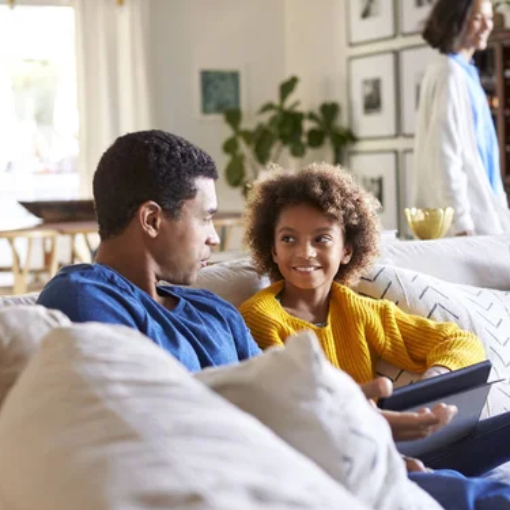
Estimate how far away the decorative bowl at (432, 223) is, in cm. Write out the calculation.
Endpoints: (405, 213), (454, 213)
Real span ≈ 14.5 cm
Span in pixels = 454 − 405 = 49 px
Focal length ≈ 1190 px
Depth = focal length × real span / span in pixels = 1190 × 14.5 / 49 = 352.1 cm
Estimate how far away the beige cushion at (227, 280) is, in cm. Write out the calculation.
Endpoints: (194, 285), (269, 283)
Real span ≈ 16.7 cm
Span in pixels = √((269 − 194)² + (285 − 283)²) = 75 px
Depth = focal length × real span / span in pixels = 1190 × 16.7 / 75 = 265.0 cm
